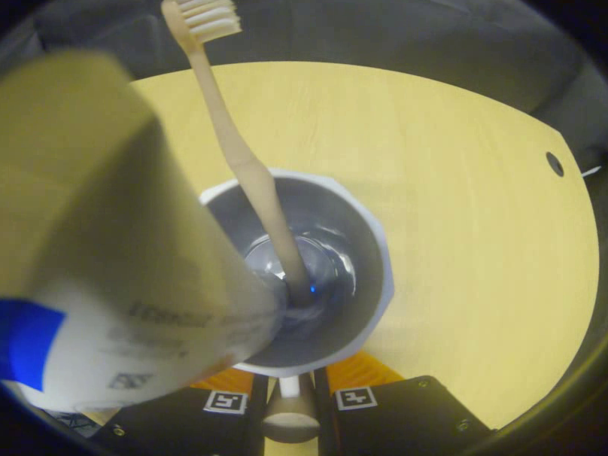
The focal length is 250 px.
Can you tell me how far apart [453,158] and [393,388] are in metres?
0.281

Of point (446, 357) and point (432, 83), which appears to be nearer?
point (446, 357)

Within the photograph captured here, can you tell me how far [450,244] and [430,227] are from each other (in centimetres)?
2.9

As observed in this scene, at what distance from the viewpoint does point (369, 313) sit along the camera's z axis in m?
0.074

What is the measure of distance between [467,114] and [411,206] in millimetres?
235

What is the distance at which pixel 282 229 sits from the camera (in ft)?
0.306

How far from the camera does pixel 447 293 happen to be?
0.192 metres

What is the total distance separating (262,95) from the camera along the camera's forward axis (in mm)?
290

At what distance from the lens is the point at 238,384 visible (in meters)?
0.072

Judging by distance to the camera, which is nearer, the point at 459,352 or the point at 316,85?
the point at 459,352

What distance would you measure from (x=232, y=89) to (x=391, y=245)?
333 mm

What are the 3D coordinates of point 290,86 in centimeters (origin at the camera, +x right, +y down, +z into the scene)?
(-1.5, -23.1, 29.4)

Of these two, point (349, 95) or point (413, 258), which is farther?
point (349, 95)

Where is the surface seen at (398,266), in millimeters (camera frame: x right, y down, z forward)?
(86, 39, 206)

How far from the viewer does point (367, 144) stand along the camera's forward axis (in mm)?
251

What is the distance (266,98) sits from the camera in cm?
28.8

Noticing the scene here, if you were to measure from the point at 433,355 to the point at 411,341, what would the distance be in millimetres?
33

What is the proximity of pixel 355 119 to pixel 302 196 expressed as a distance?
0.746 feet

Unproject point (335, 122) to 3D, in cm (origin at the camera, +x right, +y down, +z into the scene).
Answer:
(4.1, -14.4, 26.4)

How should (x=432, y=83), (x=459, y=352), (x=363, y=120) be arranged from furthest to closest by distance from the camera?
(x=432, y=83), (x=363, y=120), (x=459, y=352)

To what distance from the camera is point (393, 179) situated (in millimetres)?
235

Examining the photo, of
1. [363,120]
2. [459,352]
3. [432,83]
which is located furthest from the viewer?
[432,83]

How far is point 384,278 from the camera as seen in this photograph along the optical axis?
0.236 ft
